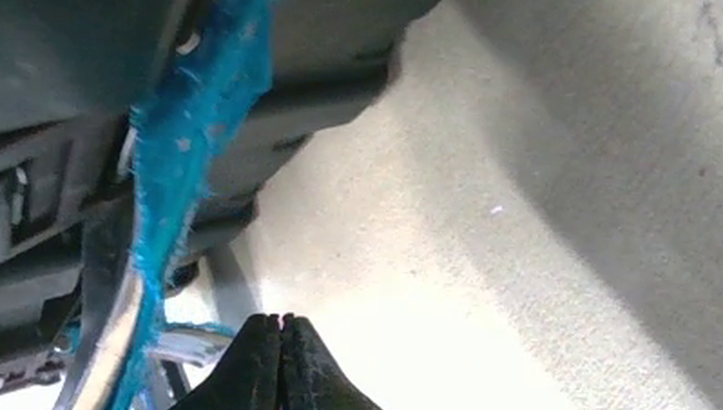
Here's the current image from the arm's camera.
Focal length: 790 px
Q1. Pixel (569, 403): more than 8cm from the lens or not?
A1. Yep

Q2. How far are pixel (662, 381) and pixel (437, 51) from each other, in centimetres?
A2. Around 8.4cm

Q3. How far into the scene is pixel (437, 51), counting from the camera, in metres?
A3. Around 0.180m

